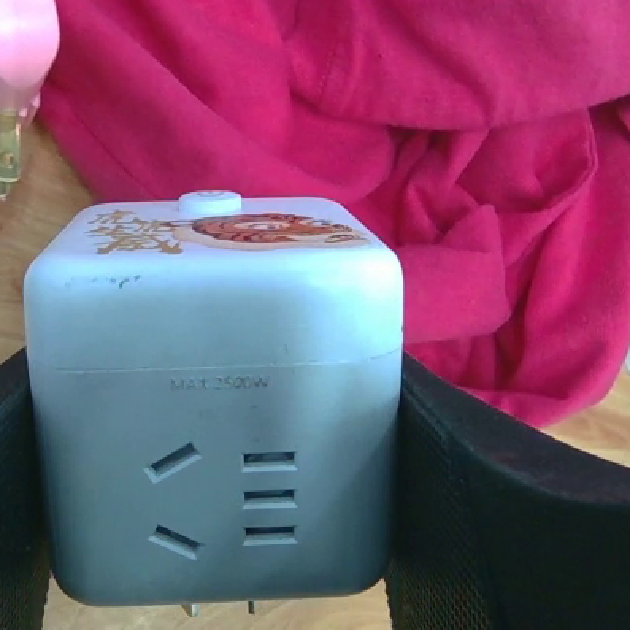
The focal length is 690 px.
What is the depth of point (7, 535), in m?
0.100
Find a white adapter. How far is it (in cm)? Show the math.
Position in the image: (215, 300)
Endpoints: (34, 398), (397, 398)
Size in pixels = 397 - 34 = 363 px
Actual size ~ 5.3 cm
Distance = focal length * actual size / size in pixels = 690 * 5.3 / 363 = 10.1 cm
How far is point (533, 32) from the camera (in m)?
0.189
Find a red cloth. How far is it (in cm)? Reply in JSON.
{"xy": [467, 89], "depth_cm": 20.0}
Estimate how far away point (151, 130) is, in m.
0.178
